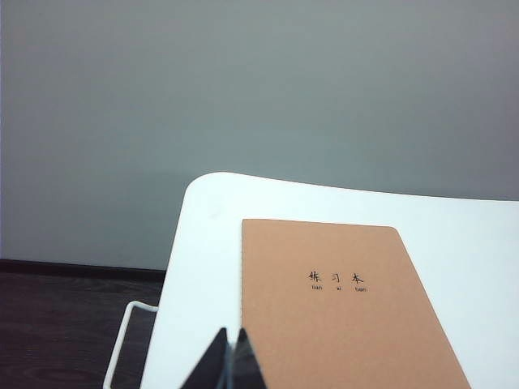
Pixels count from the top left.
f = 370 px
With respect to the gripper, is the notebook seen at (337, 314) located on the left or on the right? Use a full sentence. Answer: Aligning the TCP with the notebook seen at (337, 314) requires a shift to the right.
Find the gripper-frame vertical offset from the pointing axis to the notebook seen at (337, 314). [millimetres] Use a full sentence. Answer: For the arm to point straight at the notebook seen at (337, 314), its up/down shift in the tool frame is 173 mm down.
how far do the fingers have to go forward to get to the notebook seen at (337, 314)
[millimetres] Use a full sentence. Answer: In the pointing direction, the distance still to close between the jaws and the notebook seen at (337, 314) is 172 mm.
